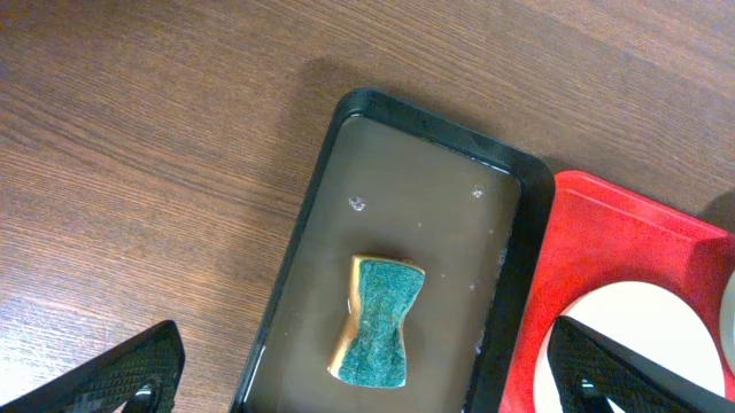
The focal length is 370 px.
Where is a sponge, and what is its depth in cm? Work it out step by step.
Location: (386, 280)
Endpoints: (364, 385), (387, 259)
Span in the image = √((387 − 364)² + (385 − 259)²) = 128 px
Actual span ≈ 9.5 cm
Distance = focal length × actual span / span in the image = 370 × 9.5 / 128 = 27.5 cm
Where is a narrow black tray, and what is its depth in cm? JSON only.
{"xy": [369, 103], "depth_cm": 29.8}
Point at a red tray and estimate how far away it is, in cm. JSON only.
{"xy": [621, 239], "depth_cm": 35.2}
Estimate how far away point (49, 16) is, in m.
0.279
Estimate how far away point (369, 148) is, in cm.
31.4
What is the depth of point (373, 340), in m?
0.282
